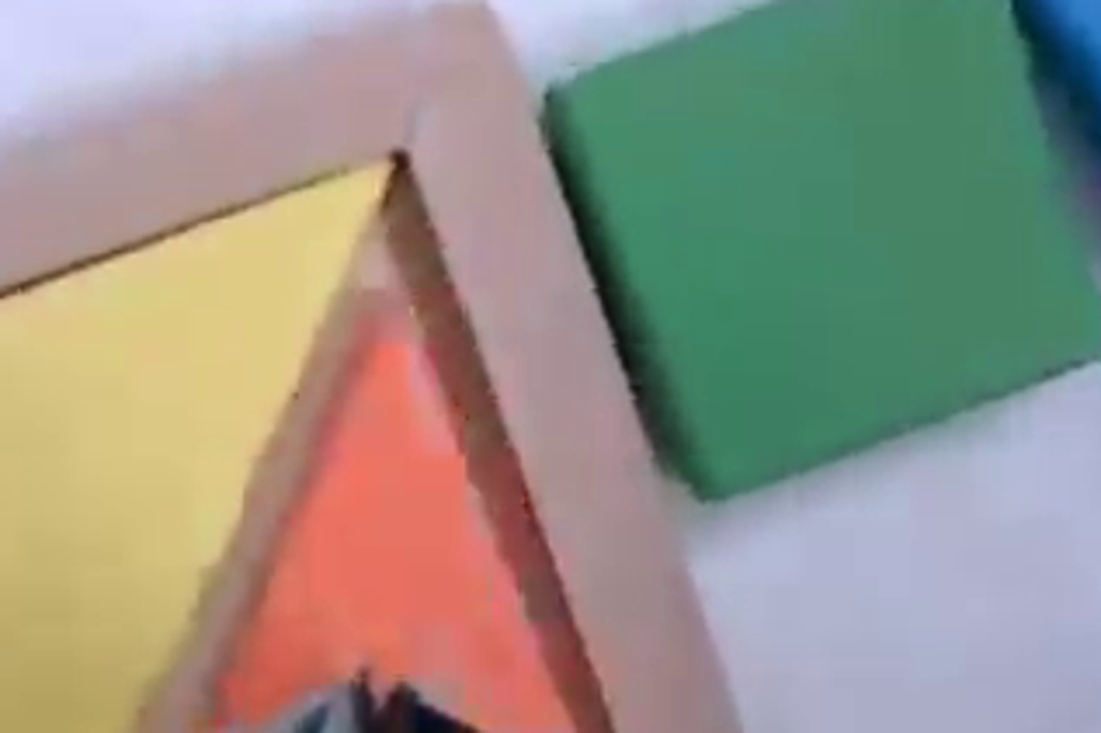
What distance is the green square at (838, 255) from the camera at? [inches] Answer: 4.6 in
